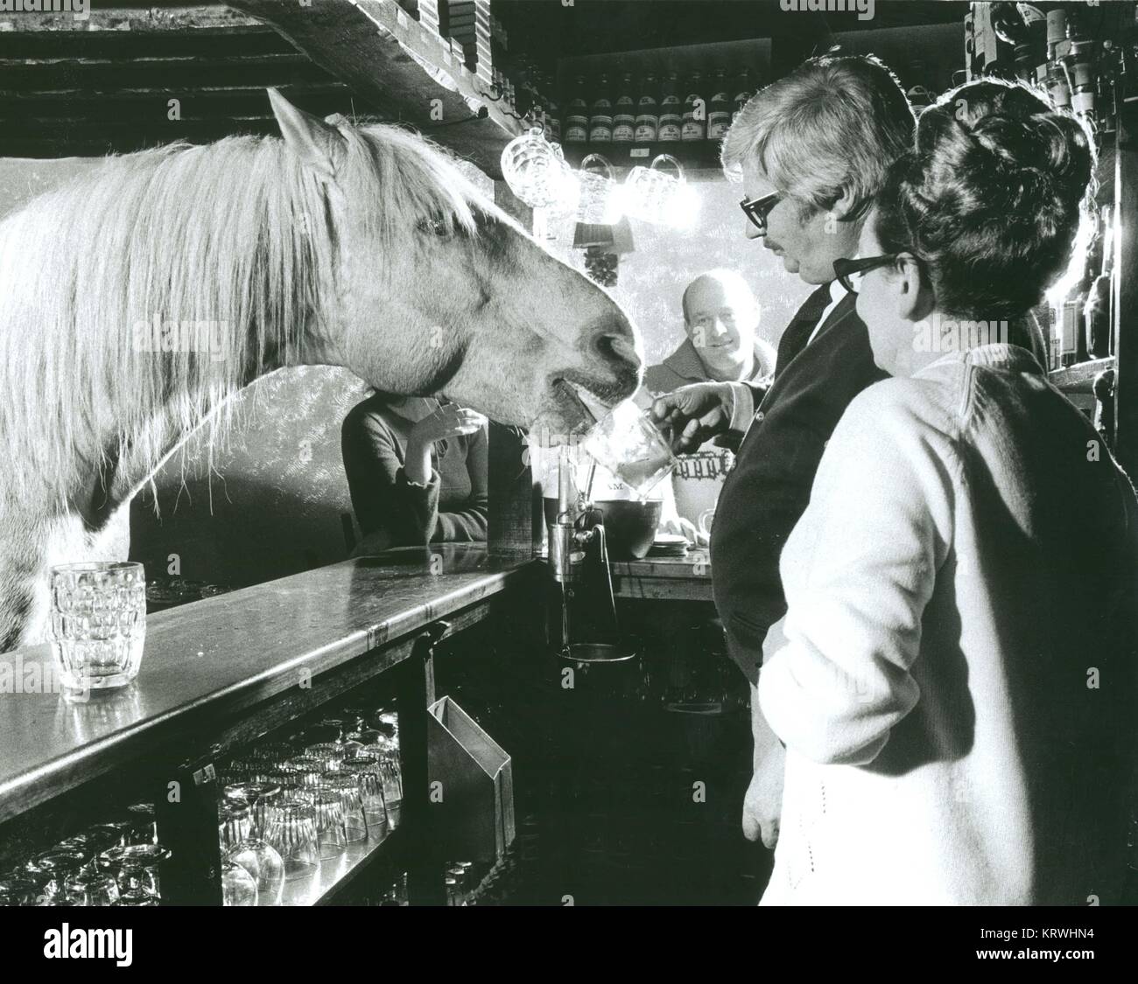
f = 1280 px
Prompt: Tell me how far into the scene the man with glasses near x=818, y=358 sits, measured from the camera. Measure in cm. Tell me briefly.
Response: I'd estimate 167 cm.

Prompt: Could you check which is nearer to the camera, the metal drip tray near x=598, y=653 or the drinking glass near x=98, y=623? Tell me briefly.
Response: The drinking glass, I think.

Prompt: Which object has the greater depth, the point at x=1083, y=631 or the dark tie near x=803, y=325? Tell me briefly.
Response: The dark tie near x=803, y=325 is deeper.

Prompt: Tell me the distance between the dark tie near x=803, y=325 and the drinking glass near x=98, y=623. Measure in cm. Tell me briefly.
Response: Just about 97 cm.

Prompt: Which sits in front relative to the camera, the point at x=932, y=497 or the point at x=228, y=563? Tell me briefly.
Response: The nearer one is the point at x=932, y=497.

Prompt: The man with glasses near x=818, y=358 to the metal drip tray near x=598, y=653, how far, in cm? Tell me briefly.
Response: Around 75 cm, point to point.

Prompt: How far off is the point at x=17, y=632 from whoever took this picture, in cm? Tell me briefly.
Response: Roughly 164 cm from the viewpoint.

